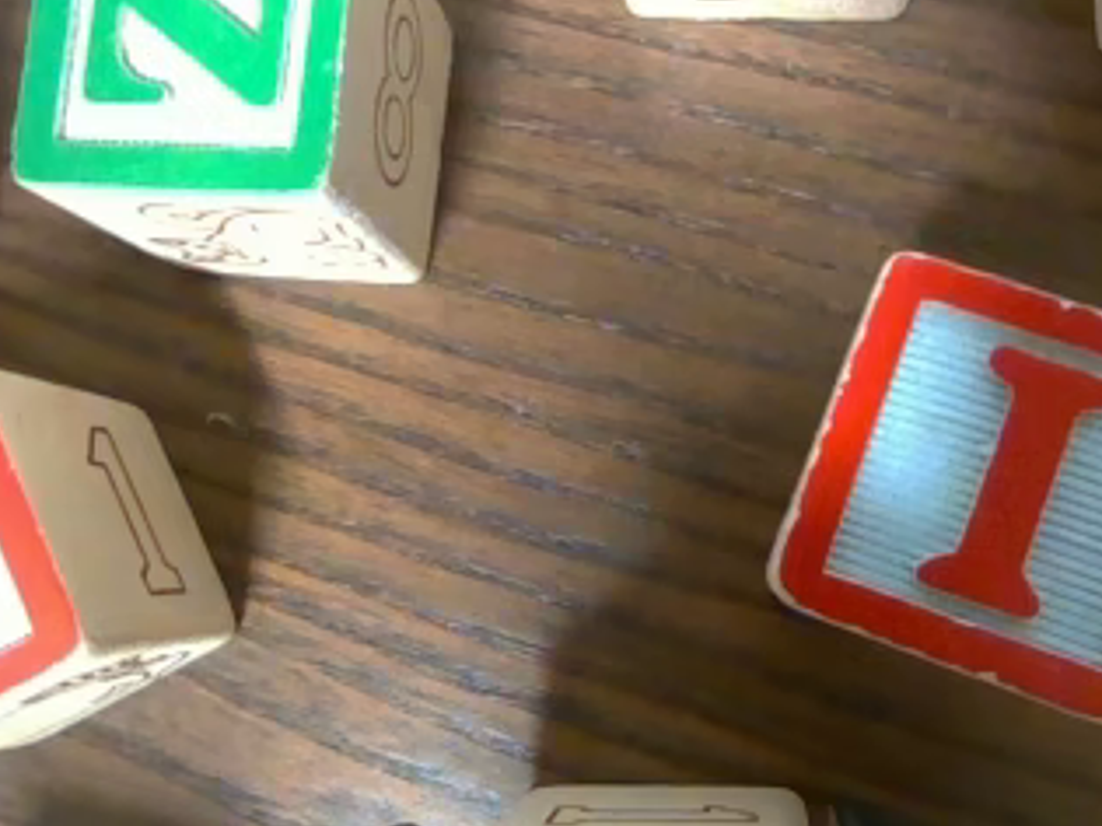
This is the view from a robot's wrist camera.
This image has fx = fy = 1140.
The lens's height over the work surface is 12.0 cm.
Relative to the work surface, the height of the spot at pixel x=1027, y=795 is 0.0 cm.
